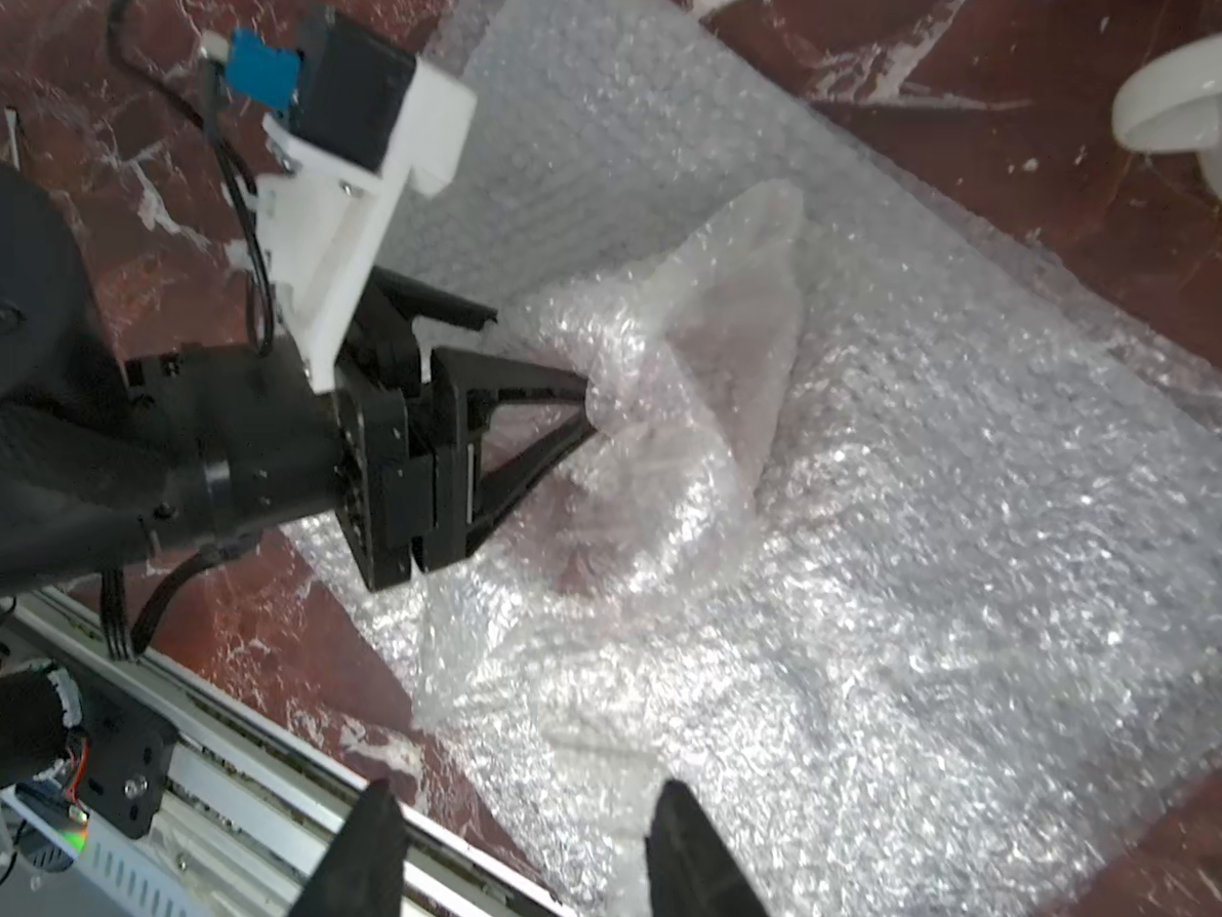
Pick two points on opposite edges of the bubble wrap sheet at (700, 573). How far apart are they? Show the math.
True size ≈ 31.1 cm
Endpoints: (497, 816), (976, 247)
Size in pixels = √((976 − 497)² + (816 − 247)²) = 744 px
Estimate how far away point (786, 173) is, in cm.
29.2
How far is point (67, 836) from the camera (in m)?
0.459
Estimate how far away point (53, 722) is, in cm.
43.2
